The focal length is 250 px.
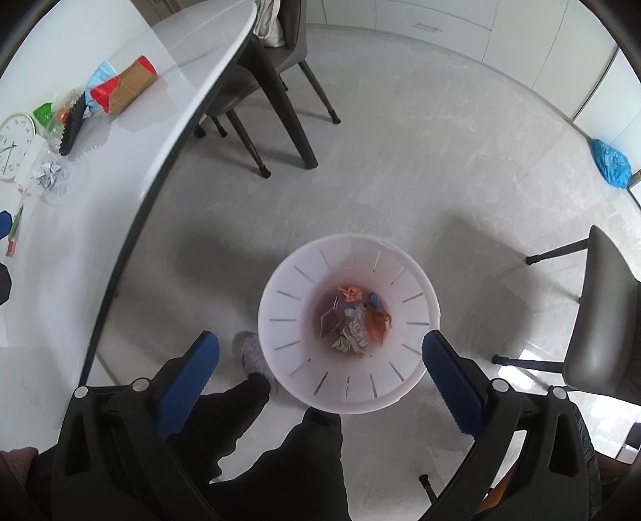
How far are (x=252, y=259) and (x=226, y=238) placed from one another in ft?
0.524

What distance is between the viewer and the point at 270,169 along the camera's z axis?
1007 mm

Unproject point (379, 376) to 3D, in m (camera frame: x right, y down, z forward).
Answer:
(0.099, 0.190, 0.375)

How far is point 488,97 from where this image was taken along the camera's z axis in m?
0.935

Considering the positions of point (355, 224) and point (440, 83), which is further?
point (440, 83)

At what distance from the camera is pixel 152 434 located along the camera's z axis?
0.044 m

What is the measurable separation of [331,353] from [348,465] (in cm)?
61.9

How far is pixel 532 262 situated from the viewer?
72.5 cm

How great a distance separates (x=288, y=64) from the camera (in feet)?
2.084

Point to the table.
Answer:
[79, 225]

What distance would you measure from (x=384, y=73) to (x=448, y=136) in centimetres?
54.7

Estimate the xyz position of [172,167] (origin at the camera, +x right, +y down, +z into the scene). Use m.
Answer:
(-0.128, -0.083, 0.173)

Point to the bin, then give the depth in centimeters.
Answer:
(348,325), 53.5 centimeters

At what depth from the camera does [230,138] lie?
43.03 inches

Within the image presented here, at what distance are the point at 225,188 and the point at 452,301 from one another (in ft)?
3.428

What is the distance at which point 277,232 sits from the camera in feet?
3.075

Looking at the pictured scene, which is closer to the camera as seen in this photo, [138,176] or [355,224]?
[138,176]

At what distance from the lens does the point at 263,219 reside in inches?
37.74

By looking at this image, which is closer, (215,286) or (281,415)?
(281,415)
